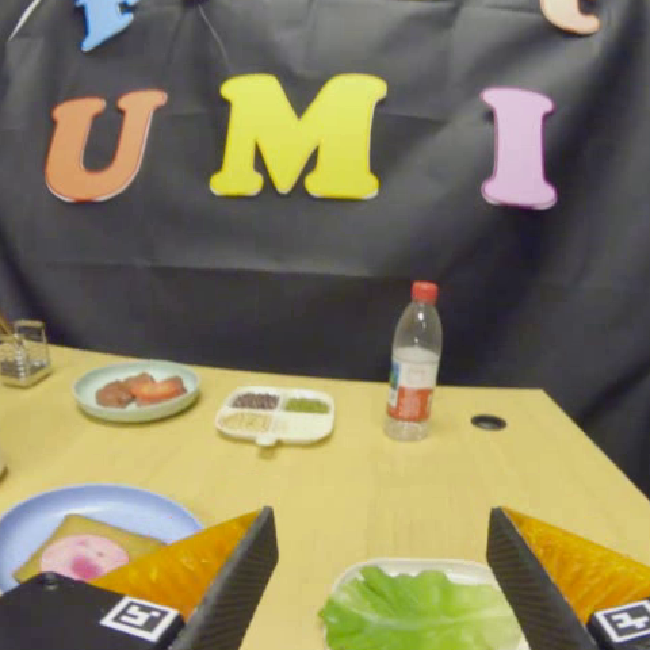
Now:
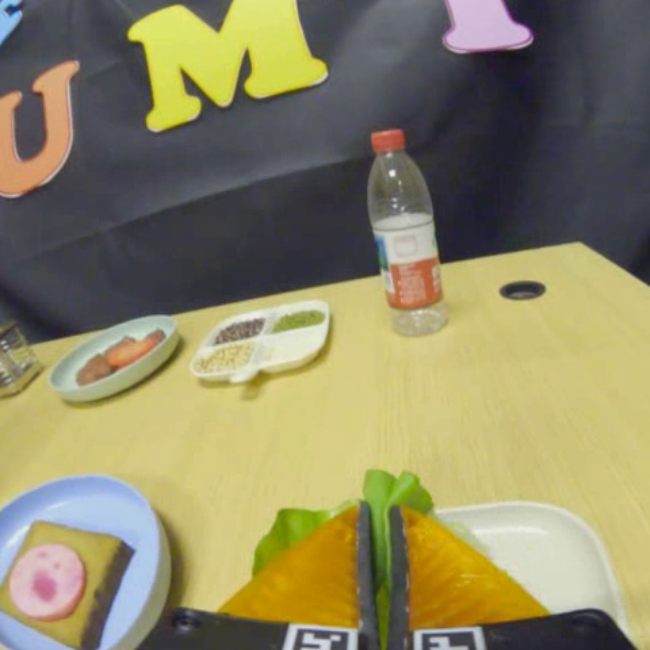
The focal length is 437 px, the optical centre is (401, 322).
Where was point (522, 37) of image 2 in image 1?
[547, 197]
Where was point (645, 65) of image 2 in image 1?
[645, 238]
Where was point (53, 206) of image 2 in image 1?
[99, 224]
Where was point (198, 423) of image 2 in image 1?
[215, 470]
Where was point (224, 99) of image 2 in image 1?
[284, 186]
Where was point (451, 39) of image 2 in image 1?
[488, 188]
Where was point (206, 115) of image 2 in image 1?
[264, 195]
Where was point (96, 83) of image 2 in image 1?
[177, 124]
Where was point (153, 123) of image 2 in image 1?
[216, 185]
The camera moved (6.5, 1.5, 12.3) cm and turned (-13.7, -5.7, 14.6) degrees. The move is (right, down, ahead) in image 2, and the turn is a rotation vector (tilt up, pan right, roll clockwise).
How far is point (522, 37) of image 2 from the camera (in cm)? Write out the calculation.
Match in image 1: (547, 197)
Lens distortion: too large to triangulate
Depth by eye ≈ 57.5 cm
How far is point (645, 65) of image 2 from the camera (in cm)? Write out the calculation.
Match in image 1: (645, 238)
Lens distortion: too large to triangulate
Depth by eye ≈ 57.0 cm
